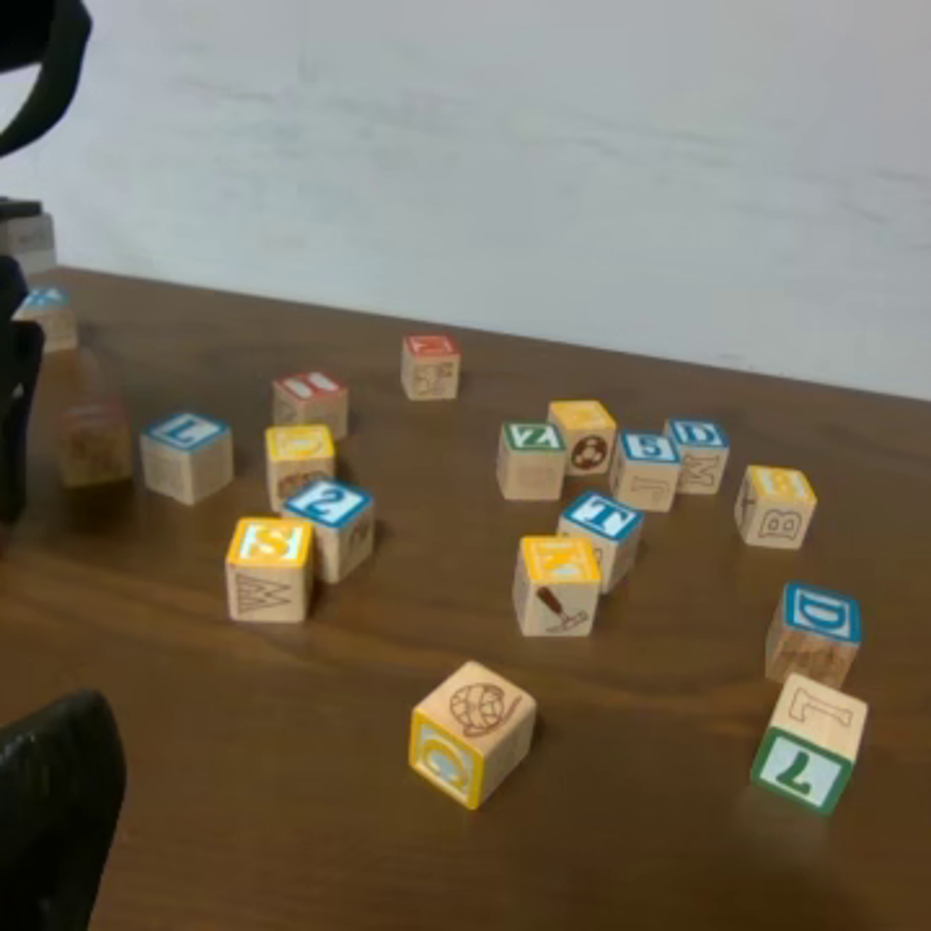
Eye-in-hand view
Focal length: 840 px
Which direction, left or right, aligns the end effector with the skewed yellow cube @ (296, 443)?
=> left
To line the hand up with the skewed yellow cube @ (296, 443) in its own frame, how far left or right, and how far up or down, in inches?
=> Move the gripper 4.5 inches left and 3.3 inches down.
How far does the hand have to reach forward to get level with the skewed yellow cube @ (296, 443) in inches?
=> It's 11.4 inches.
